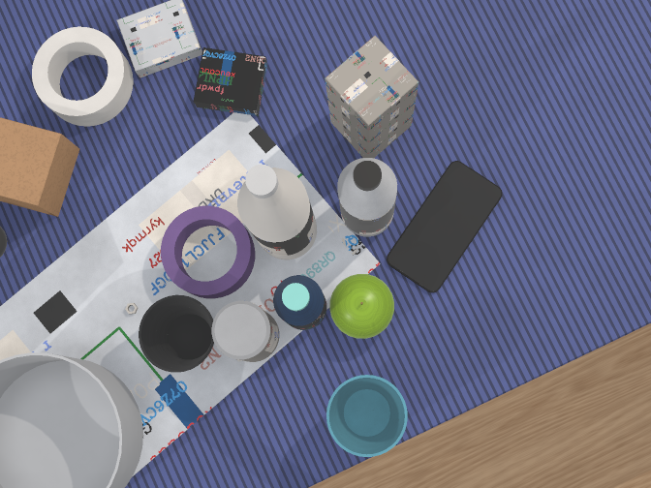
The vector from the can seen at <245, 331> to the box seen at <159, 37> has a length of 1.4 ft.
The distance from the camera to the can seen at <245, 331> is 3.5 ft.
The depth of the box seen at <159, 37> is 4.1 ft.
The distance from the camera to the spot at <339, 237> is 4.0 ft.
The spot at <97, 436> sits 3.9 ft from the camera.
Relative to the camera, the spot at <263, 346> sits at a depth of 3.5 ft.
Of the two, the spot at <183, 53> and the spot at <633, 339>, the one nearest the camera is the spot at <183, 53>.
